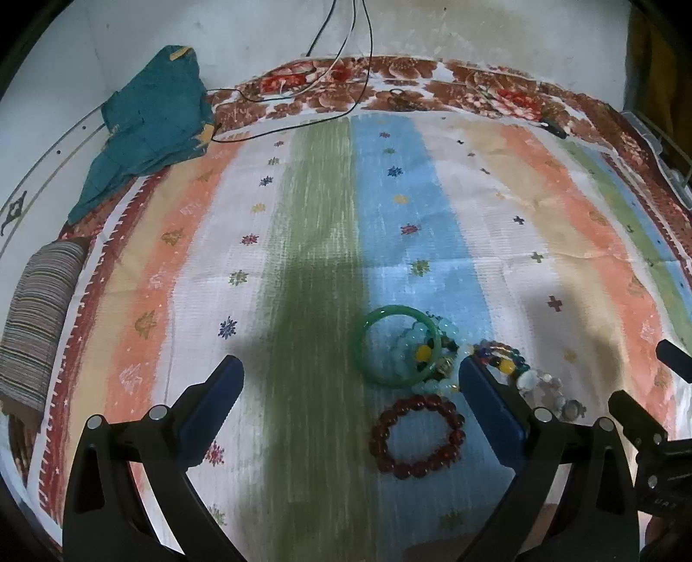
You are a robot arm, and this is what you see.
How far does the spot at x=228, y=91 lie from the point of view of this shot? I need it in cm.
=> 59.8 centimeters
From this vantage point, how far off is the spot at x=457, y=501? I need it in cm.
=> 14.0 centimeters
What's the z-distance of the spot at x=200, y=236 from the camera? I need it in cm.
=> 30.9 centimeters
